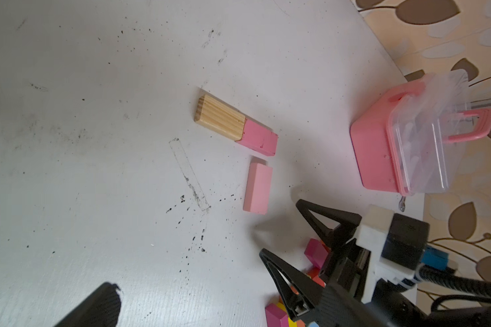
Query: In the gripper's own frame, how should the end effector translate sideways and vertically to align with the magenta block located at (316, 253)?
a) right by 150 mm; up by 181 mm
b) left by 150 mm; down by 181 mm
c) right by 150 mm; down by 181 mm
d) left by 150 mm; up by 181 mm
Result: c
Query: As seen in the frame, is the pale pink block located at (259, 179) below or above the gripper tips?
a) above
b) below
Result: a
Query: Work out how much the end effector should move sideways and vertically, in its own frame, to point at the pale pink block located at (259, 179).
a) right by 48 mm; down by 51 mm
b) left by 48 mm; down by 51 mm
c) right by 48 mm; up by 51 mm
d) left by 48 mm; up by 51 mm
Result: a
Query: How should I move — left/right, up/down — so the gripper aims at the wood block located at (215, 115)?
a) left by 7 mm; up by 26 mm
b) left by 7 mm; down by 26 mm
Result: a
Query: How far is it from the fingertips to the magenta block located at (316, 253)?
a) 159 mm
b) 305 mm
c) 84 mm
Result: b
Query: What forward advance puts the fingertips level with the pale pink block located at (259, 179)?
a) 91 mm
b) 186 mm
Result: b
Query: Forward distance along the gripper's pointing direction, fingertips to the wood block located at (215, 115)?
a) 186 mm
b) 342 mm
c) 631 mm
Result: a
